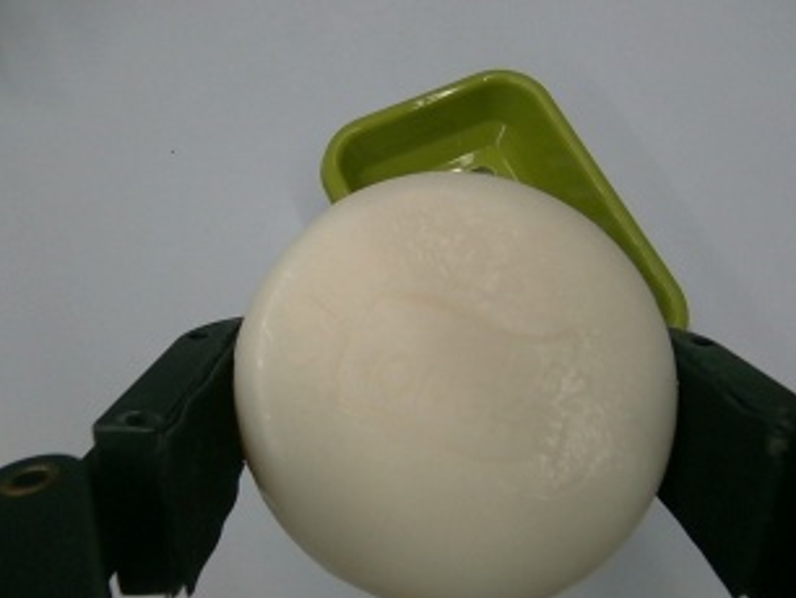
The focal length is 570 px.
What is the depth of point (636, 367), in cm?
7.5
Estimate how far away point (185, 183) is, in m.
0.252
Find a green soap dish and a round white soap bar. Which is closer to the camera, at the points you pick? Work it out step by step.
Green soap dish: pixel (487, 126), depth ≈ 23.6 cm
Round white soap bar: pixel (456, 373), depth ≈ 7.3 cm
Comparison: 7.3 < 23.6
Answer: round white soap bar
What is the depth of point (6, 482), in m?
0.063
